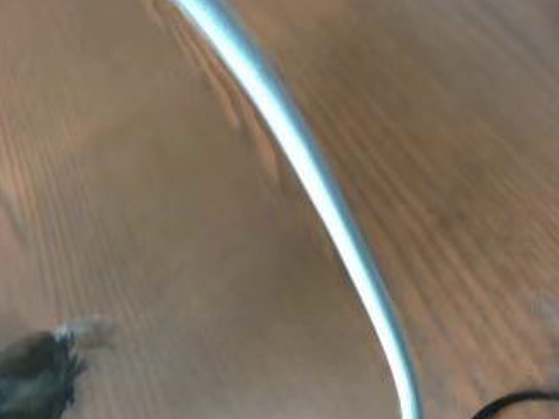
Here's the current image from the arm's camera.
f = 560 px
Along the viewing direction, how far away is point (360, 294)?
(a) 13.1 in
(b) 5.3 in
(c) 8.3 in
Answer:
a
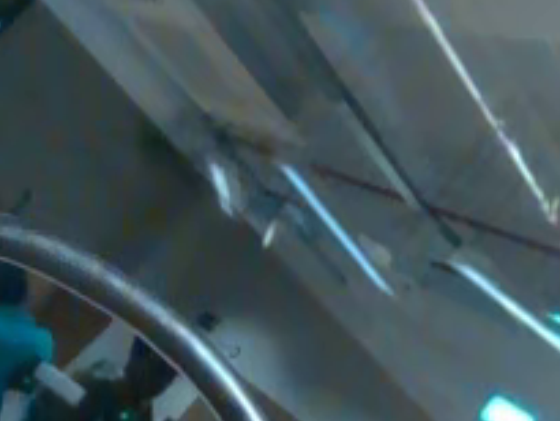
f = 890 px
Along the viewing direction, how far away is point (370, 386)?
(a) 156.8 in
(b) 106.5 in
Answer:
a
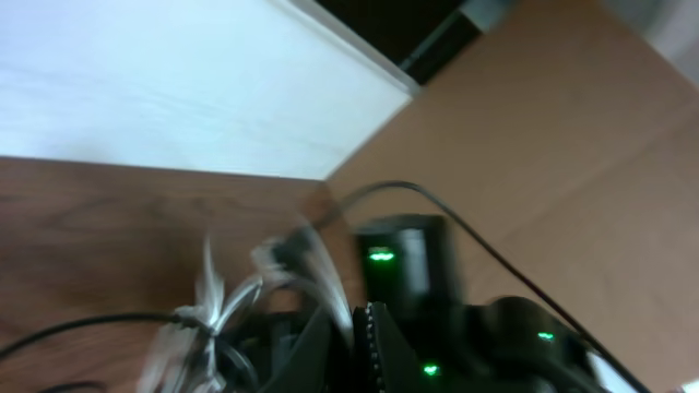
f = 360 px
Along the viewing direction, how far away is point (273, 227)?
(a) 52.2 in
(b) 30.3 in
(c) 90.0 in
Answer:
b
